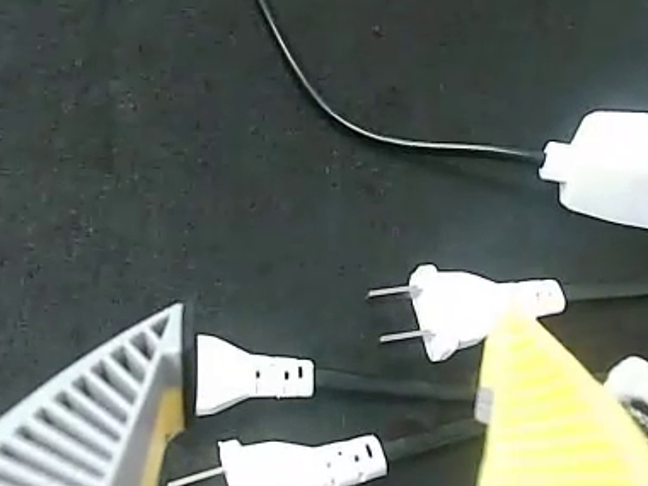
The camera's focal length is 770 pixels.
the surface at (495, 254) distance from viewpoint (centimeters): 22.5
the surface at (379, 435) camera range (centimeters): 20.1
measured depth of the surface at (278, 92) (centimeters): 24.0
